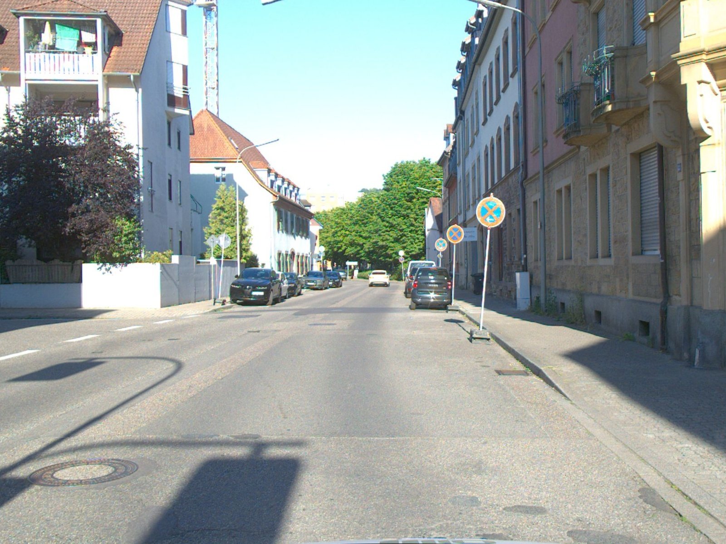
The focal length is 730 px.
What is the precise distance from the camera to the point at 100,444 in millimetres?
7509

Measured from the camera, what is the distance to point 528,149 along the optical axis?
2448 cm

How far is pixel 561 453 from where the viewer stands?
21.6ft

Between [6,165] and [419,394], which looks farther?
[6,165]

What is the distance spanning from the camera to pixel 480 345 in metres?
14.9

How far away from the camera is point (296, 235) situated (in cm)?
6814

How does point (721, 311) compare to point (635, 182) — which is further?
point (635, 182)

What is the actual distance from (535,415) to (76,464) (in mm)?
4814

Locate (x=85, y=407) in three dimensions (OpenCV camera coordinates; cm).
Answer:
(-355, 166, 959)

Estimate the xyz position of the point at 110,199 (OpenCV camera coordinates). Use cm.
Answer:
(-990, -272, 2922)

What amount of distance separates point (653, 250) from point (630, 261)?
2.27 ft

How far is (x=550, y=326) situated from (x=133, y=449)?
11612mm

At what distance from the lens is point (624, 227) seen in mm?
14016

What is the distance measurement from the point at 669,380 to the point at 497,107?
75.3 ft

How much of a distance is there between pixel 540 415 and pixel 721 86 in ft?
16.7

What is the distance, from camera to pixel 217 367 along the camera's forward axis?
1259 centimetres

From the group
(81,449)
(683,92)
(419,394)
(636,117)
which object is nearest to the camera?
(81,449)

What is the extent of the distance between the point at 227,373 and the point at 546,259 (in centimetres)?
1223

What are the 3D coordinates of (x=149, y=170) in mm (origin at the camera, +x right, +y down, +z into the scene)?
(-9784, -4437, 34127)

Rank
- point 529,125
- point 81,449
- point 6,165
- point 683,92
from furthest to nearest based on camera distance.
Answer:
point 6,165
point 529,125
point 683,92
point 81,449

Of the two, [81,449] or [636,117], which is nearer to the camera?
[81,449]

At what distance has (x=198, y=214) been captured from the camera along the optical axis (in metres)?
47.7

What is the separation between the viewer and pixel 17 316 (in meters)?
26.4
